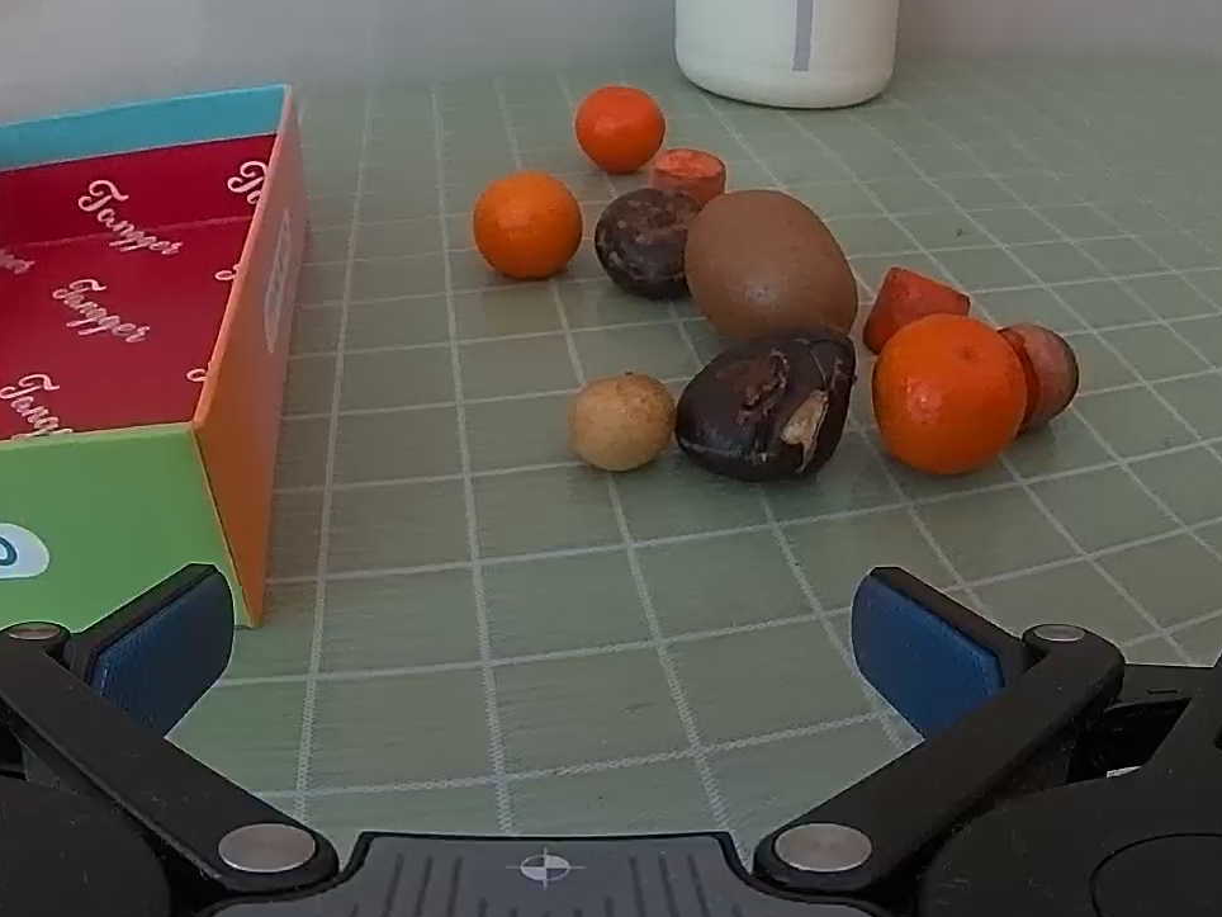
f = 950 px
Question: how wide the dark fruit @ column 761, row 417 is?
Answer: 4.4 centimetres

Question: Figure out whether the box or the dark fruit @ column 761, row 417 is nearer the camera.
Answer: the dark fruit

